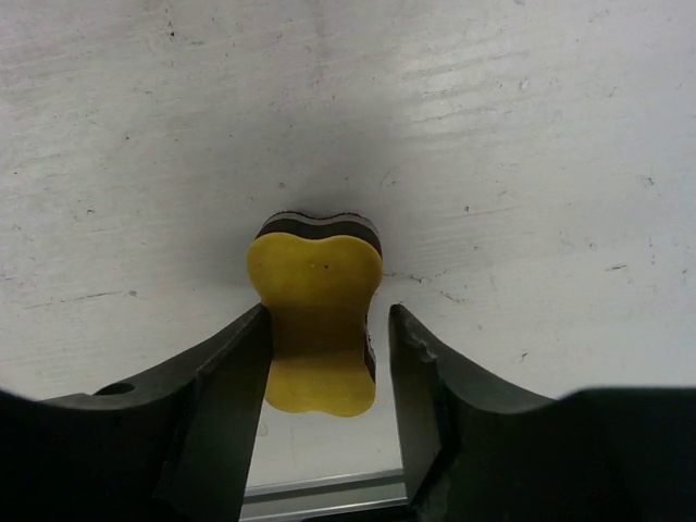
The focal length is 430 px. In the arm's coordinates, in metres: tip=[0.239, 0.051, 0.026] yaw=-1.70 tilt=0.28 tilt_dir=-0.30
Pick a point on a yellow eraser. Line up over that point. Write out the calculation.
Yellow eraser: pixel (315, 326)
Where the gripper would land: (330, 314)
Error right in the picture ≈ -0.005 m
Error up in the picture ≈ 0.006 m (measured parallel to the ground, though from here the point appears below the landing spot)
Picture right, in the arm's axes = (cos(yaw), sin(yaw)) = (cos(-1.70), sin(-1.70)) = (-0.129, -0.992)
Picture up, in the arm's axes = (-sin(yaw), cos(yaw)) = (0.992, -0.129)
Move = error right * picture right + error up * picture up = -0.005 * (-0.129, -0.992) + 0.006 * (0.992, -0.129) = (0.007, 0.004) m
Goal = tip + move = (0.239, 0.051) + (0.007, 0.004) = (0.246, 0.055) m
Length of the move = sqrt(0.007^2 + 0.004^2) = 0.008 m
Already lined up (within 0.02 m)? 0.008 < 0.02, so yes
